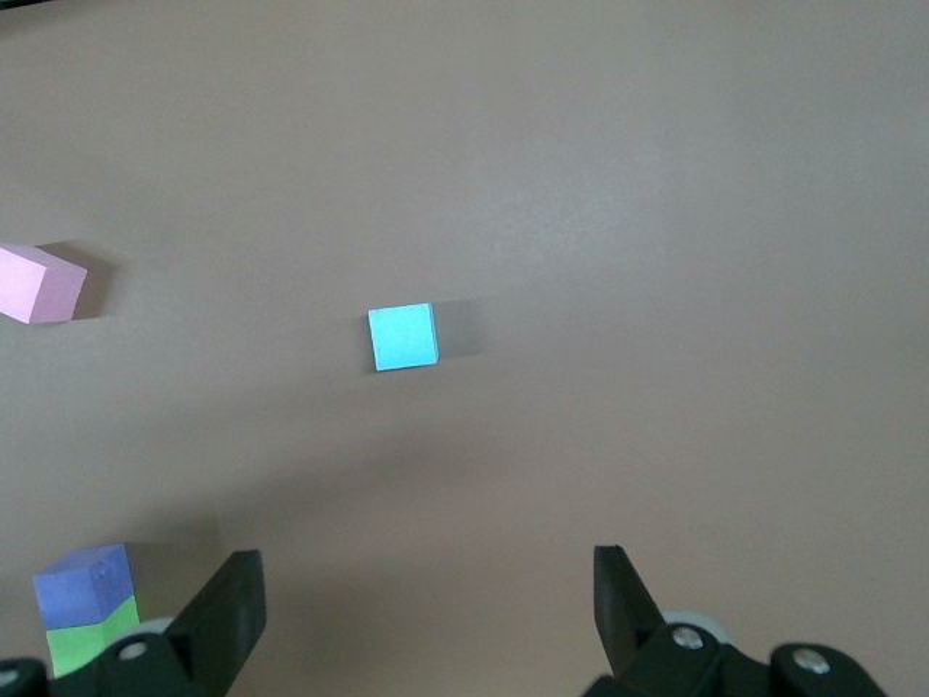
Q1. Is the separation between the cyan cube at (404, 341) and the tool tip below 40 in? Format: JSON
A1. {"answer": true}

